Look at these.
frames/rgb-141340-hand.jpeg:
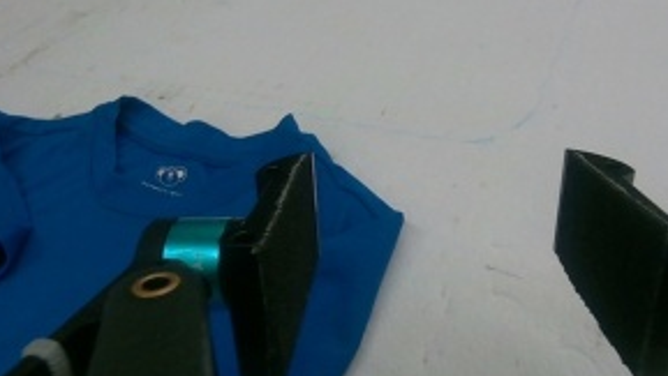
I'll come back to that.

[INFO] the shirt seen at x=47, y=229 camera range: 266 millimetres
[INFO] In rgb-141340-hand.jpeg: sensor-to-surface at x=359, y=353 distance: 177 millimetres
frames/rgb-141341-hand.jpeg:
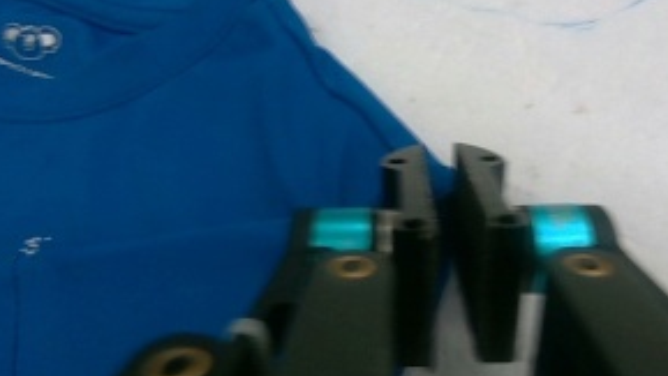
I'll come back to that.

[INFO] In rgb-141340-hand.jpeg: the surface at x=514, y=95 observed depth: 250 millimetres
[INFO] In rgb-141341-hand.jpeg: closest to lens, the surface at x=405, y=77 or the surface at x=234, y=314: the surface at x=234, y=314
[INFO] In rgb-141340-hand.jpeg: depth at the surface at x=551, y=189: 202 millimetres
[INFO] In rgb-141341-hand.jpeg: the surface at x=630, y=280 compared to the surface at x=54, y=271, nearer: the surface at x=630, y=280
